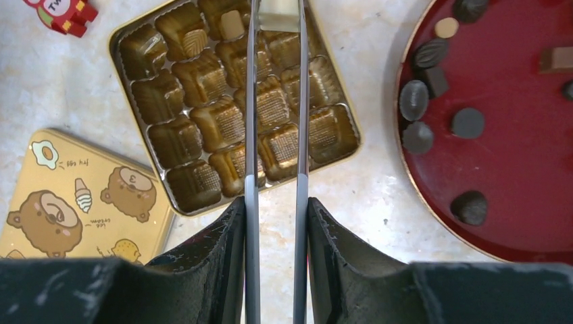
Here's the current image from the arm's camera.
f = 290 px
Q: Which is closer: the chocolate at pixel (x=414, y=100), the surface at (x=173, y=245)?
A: The chocolate at pixel (x=414, y=100)
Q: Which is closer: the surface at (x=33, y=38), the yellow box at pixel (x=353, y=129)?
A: The yellow box at pixel (x=353, y=129)
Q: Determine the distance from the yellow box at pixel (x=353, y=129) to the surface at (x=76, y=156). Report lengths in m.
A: About 0.297 m
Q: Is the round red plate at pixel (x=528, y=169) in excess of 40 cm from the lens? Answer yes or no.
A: No
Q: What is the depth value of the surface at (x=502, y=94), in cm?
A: About 27.4 cm
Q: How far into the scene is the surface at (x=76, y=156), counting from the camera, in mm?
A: About 317 mm
